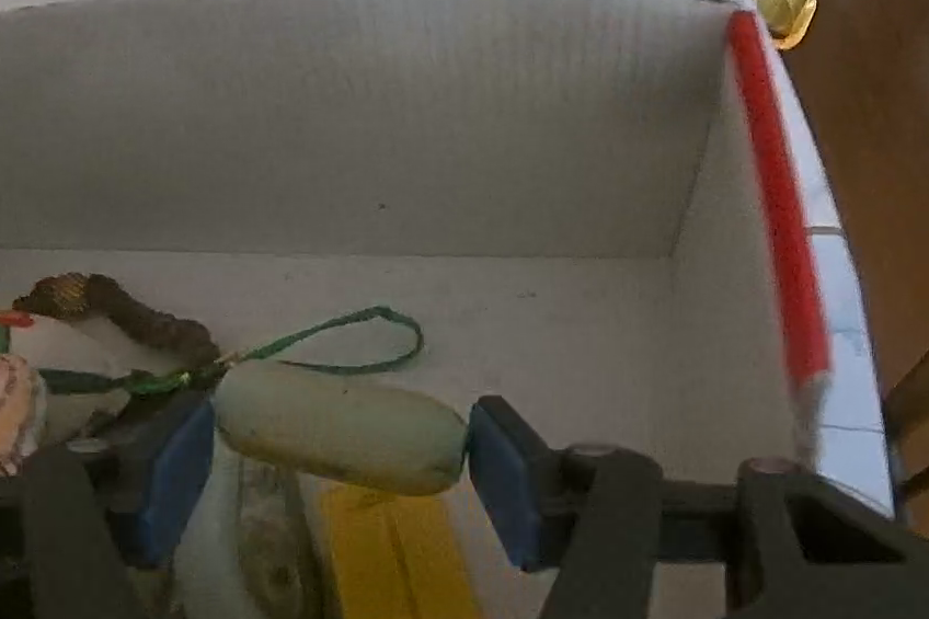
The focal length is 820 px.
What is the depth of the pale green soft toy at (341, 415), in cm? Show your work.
Real size ≈ 1.9 cm
Edges: (327, 479), (350, 377)
Apparent size = sqrt((350 - 327)^2 + (479 - 377)^2) = 105 px
Depth = focal length * real size / apparent size = 820 * 1.9 / 105 = 14.8 cm
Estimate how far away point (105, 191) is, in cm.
26.0
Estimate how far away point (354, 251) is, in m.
0.269
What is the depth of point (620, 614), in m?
0.061
